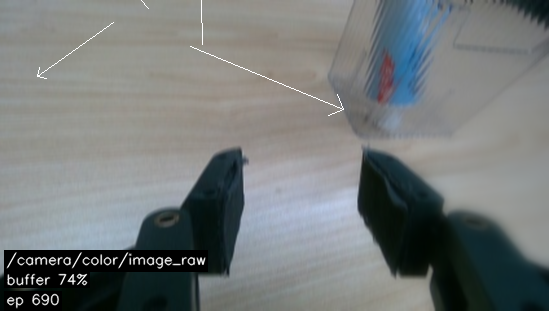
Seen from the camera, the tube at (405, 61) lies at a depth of 17 centimetres.
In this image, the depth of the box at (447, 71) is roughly 18 centimetres.
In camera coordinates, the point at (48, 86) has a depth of 19 centimetres.
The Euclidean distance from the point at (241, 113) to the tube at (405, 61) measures 11 centimetres.
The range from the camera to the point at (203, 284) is 14 centimetres.
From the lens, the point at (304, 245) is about 16 centimetres away.
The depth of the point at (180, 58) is 23 centimetres.
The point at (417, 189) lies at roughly 7 centimetres from the camera.
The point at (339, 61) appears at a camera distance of 24 centimetres.
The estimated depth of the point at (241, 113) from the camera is 21 centimetres.
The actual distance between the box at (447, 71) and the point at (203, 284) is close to 19 centimetres.
